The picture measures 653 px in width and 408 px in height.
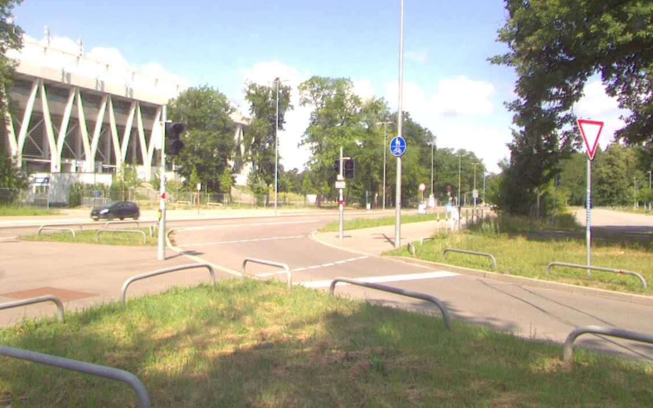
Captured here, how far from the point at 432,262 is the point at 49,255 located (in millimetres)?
9163

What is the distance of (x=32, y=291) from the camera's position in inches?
327

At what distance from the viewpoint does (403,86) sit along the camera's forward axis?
18380 mm

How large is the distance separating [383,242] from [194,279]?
1156cm

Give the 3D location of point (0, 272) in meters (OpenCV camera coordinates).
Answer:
(-6.07, 1.22, 10.02)

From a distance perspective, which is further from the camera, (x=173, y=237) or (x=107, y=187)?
(x=107, y=187)

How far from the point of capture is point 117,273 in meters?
10.3

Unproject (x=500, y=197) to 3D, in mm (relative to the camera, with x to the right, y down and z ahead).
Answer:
(11042, -426, 37112)

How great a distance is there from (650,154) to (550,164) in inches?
207

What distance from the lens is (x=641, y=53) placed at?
63.3 feet

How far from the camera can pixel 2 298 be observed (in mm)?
7675

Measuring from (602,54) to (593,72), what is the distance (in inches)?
45.7

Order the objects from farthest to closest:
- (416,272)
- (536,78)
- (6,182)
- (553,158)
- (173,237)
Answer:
(6,182), (553,158), (173,237), (536,78), (416,272)

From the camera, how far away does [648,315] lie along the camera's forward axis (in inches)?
335

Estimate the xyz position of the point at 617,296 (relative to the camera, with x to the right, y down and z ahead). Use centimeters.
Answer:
(477, 147, 980)

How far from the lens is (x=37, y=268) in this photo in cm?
1068

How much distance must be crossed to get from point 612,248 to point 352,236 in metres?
9.82

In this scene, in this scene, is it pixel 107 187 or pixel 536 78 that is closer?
pixel 536 78

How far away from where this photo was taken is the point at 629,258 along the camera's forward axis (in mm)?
15785

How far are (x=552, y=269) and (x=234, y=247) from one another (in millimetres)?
9188

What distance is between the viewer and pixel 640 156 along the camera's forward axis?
95.3 ft

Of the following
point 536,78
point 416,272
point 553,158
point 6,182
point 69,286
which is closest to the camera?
point 69,286

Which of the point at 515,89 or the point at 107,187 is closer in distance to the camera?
the point at 515,89
